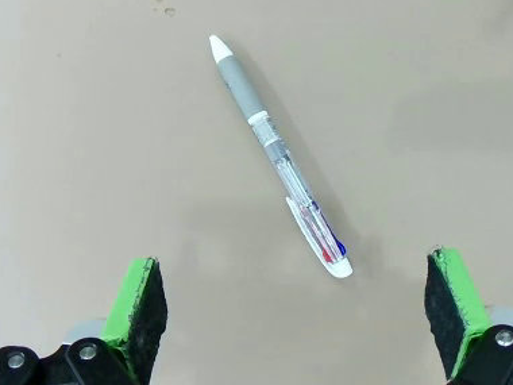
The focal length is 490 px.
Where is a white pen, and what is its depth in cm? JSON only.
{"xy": [277, 156], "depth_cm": 24.2}
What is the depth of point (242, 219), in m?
0.249
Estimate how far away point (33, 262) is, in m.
0.264
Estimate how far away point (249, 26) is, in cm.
26.0
